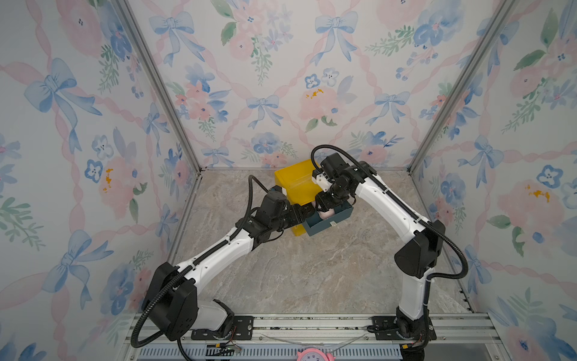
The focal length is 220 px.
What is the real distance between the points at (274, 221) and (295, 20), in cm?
68.4
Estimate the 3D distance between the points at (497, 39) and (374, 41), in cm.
39.7
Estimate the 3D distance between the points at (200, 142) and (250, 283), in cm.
73.2
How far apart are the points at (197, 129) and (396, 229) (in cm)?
96.8
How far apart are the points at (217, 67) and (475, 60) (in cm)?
95.7
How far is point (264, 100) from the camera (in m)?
0.98
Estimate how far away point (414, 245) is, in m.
0.48
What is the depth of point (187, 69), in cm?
87.1
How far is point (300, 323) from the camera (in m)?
0.78
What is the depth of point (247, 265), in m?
0.90
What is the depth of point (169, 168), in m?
1.00
